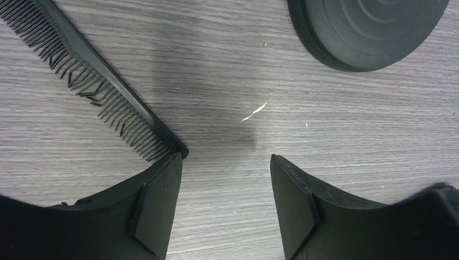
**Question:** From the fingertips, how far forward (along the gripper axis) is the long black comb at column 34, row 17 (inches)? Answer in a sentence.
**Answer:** Only counting the approach direction, the long black comb at column 34, row 17 is forward of the fingertip plane by 1.3 inches.

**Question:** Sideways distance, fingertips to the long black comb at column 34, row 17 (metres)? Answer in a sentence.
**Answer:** I need to move sideways to line up with the long black comb at column 34, row 17, and the move is 0.093 metres left.

